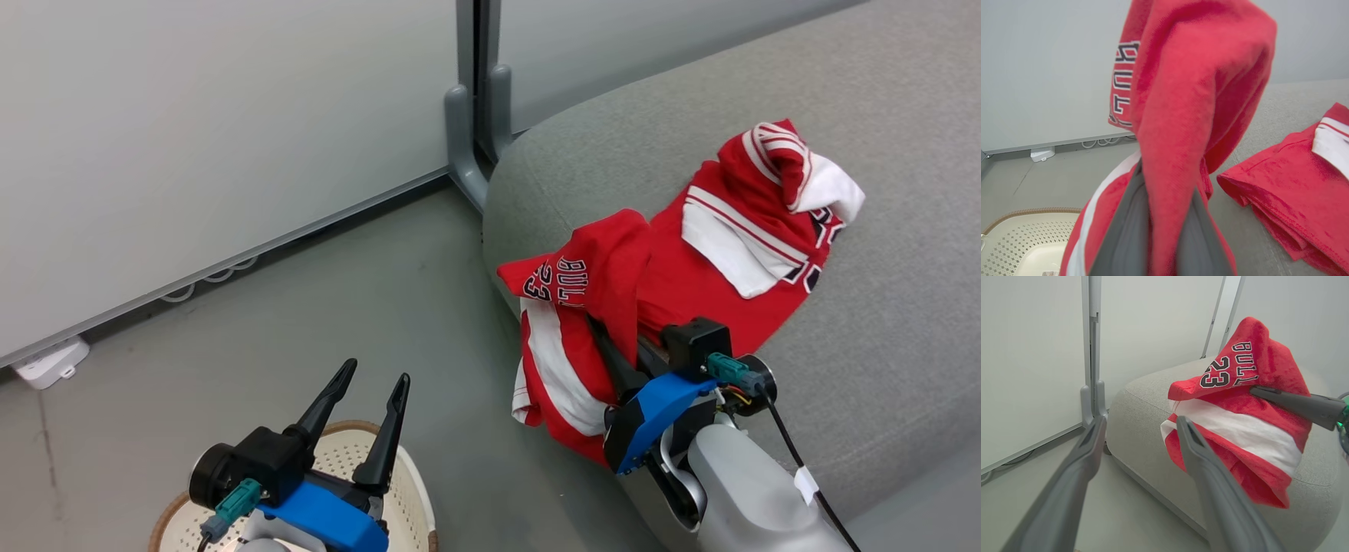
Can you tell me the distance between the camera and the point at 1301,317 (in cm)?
110.8

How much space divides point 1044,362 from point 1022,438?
26.3 cm

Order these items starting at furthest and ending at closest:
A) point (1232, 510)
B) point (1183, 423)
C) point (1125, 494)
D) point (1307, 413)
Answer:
point (1125, 494)
point (1307, 413)
point (1183, 423)
point (1232, 510)

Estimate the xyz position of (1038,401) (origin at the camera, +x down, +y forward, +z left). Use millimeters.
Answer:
(-42, 563, 407)

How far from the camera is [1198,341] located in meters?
1.35

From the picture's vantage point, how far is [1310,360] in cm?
116.2

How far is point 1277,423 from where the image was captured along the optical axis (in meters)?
0.18

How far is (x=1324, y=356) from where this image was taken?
1.12 metres

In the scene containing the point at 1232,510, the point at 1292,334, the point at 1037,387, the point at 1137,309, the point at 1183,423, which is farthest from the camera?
the point at 1292,334

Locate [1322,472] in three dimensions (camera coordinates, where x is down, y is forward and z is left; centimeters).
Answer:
(10.1, 34.2, -27.3)

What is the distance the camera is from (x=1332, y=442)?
0.42m

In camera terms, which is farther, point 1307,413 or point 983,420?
point 983,420

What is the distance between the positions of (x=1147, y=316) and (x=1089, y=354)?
34.8 centimetres

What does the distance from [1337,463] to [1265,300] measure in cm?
117.9

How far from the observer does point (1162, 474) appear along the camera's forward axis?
1.543 feet

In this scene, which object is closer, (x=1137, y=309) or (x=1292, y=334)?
(x=1137, y=309)

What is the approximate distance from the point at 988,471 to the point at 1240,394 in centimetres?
71.6

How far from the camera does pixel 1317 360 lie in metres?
1.15

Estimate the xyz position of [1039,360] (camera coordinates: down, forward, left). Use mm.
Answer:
(-161, 515, 373)

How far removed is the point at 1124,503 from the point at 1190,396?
501 millimetres

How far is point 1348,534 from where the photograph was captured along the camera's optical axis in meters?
0.60

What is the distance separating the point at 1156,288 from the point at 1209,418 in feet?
2.65

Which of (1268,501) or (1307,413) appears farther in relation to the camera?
(1268,501)
